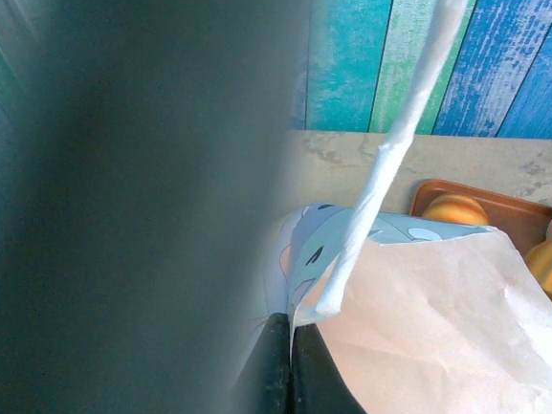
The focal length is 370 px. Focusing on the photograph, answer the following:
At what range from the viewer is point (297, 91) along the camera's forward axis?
51.5 cm

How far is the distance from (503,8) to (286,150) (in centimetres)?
30.4

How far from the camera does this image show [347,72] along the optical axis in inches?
19.34

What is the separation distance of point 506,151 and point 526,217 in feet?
0.40

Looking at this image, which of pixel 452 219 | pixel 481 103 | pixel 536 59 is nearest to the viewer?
pixel 452 219

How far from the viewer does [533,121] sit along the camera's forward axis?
0.52m

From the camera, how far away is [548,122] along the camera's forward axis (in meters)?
0.52

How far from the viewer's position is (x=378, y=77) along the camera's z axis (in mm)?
493

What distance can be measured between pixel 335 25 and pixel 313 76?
71 millimetres

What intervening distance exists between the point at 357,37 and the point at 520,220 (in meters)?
0.29

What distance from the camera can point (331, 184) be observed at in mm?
476

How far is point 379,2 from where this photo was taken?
423 millimetres

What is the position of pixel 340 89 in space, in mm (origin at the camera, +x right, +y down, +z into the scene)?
(89, -163, 512)

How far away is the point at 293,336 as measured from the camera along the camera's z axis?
0.08 metres

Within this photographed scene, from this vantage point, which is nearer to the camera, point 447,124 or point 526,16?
point 526,16

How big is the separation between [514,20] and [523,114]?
0.472 ft

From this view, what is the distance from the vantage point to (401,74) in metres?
0.49

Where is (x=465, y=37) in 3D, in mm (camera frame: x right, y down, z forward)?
(231, -207, 442)

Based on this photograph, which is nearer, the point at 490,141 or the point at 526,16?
the point at 526,16

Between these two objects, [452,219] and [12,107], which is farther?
[12,107]

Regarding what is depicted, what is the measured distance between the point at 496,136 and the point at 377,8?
270 millimetres

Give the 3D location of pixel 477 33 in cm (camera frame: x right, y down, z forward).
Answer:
(24.5, -21.0, 43.8)

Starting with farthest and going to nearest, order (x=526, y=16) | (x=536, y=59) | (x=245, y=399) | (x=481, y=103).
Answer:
(x=481, y=103) > (x=536, y=59) > (x=526, y=16) > (x=245, y=399)
